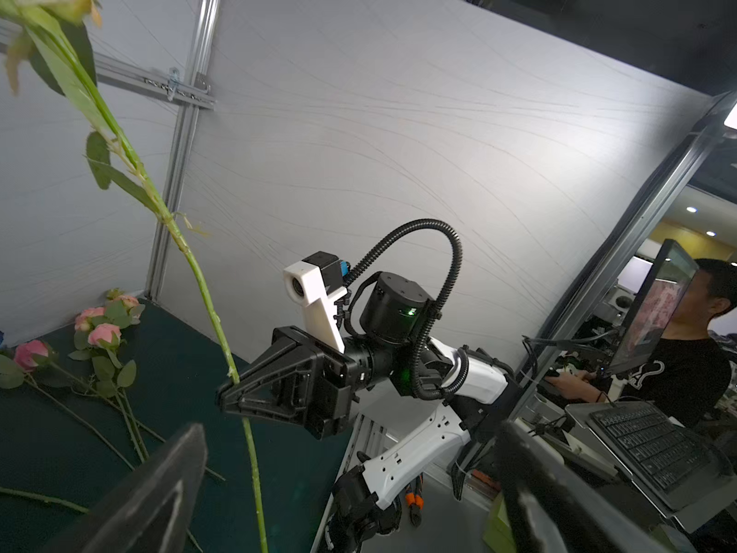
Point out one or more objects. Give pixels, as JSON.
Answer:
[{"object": "held stem", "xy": [203, 288]}]

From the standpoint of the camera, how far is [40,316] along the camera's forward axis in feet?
2.127

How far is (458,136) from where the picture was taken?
0.658 meters

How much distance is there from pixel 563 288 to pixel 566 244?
87 millimetres

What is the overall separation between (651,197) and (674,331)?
2.579ft

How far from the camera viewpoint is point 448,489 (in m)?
0.801

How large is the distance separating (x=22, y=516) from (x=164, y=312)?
1.683 feet

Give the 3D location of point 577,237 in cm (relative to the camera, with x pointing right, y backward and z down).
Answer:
(41.7, -65.0, -7.4)

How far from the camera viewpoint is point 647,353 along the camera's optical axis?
0.682 metres

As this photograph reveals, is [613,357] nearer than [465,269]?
Yes

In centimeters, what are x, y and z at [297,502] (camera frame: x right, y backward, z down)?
(-14.2, -61.2, 41.4)

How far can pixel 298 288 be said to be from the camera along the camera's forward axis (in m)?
0.275

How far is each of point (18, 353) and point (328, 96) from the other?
0.810 meters

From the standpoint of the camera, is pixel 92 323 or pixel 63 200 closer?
pixel 63 200

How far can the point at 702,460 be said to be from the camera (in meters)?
0.637

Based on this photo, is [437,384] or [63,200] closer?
[437,384]

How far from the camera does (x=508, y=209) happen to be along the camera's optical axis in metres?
0.668

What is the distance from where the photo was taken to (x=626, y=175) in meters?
0.608
